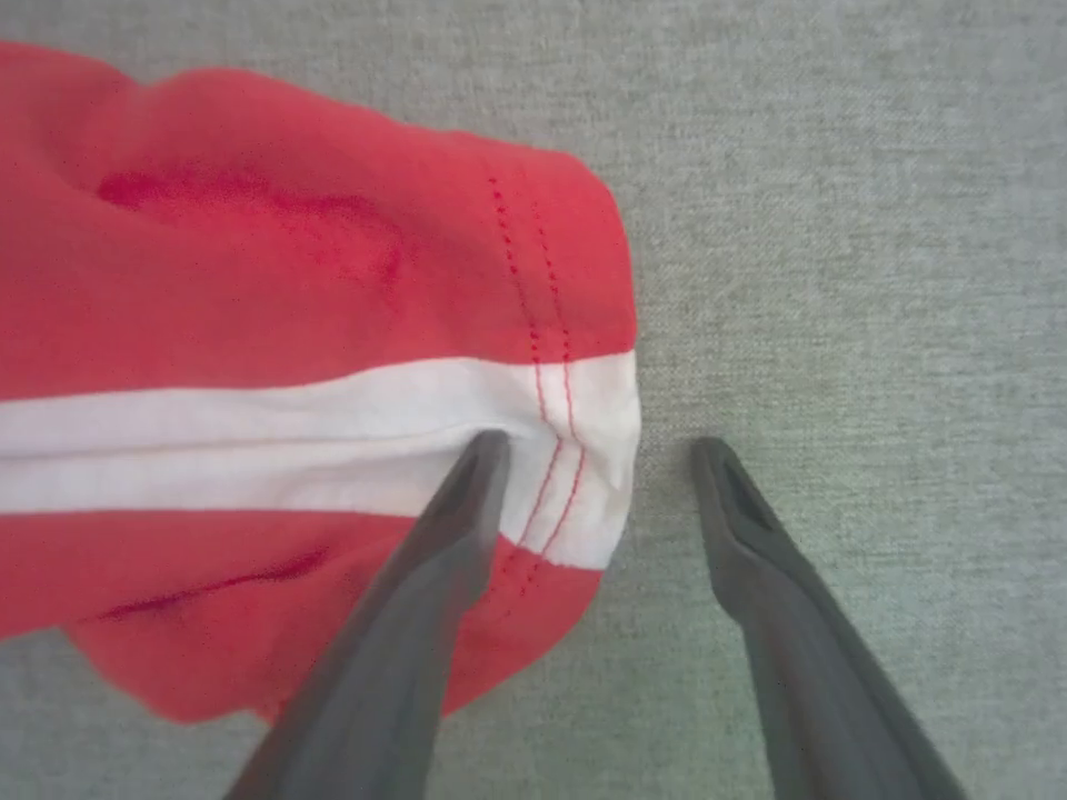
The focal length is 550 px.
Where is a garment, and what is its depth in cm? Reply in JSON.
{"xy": [229, 287], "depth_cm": 9.6}
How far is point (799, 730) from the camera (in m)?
0.061
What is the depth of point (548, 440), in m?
0.101
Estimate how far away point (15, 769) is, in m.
0.103
